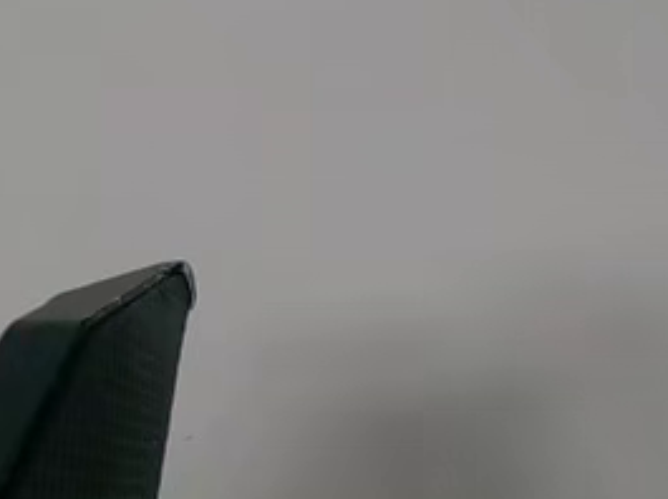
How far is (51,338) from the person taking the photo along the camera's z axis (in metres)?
0.077

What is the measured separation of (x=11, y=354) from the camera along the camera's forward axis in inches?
3.00

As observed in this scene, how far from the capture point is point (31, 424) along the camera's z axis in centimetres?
6.9

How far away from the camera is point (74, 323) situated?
0.260 ft

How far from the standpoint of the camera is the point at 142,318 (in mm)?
92

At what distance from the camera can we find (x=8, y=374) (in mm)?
74
